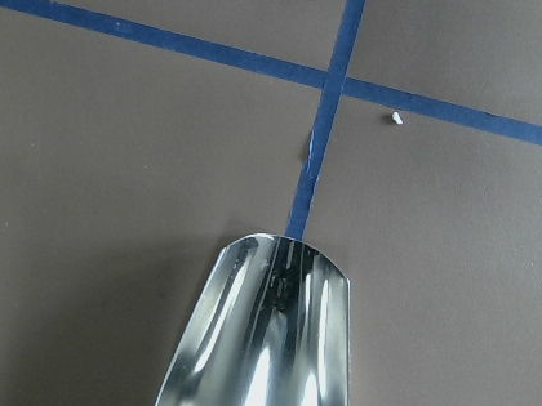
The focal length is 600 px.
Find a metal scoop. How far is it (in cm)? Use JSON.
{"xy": [252, 404], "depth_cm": 31.2}
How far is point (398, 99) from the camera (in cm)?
33.3
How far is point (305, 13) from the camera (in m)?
0.331
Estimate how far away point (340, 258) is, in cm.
33.6
